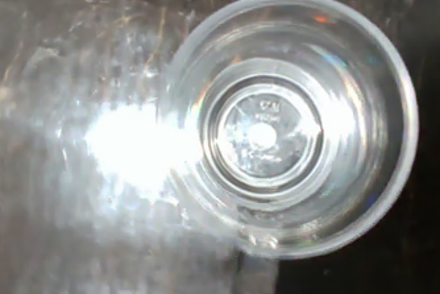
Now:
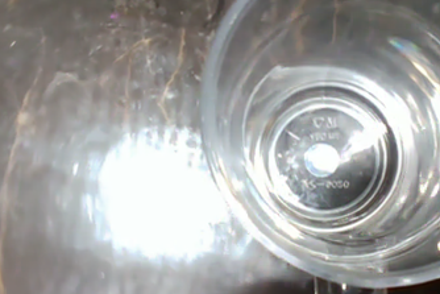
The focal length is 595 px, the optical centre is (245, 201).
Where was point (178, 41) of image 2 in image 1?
[158, 20]
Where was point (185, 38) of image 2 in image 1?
[165, 17]
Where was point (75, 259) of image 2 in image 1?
[58, 235]
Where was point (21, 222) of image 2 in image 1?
[4, 198]
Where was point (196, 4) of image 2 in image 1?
out of view
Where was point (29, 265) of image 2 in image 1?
[12, 241]
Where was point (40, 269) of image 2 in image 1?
[23, 244]
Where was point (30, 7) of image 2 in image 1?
out of view
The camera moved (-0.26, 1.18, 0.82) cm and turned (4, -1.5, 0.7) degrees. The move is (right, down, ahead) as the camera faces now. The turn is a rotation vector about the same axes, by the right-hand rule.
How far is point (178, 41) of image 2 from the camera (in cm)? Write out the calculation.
In image 1: (158, 20)
Lens distortion: small
With the camera's turn undone = (158, 20) rotated by (-4, 1.5, -0.7) degrees = (173, 66)
Disparity in y = 66 - 41 = 25 px
Pixels from centre = 66 - 201 = -135 px
Depth = (focal length * move down - pixels from centre * move ahead) / disparity = (595 * 1.18 - (-135) * 0.82) / 25 = (702.1 - (-110.7)) / 25 = 812.8 / 25 = 32.5 cm
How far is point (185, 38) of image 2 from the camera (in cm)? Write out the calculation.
In image 1: (165, 17)
Lens distortion: small
With the camera's turn undone = (165, 17) rotated by (-4, 1.5, -0.7) degrees = (180, 63)
Disparity in y = 63 - 38 = 25 px
Pixels from centre = 63 - 201 = -138 px
Depth = (focal length * move down - pixels from centre * move ahead) / disparity = (595 * 1.18 - (-138) * 0.82) / 25 = (702.1 - (-113.16)) / 25 = 815.26 / 25 = 32.6 cm
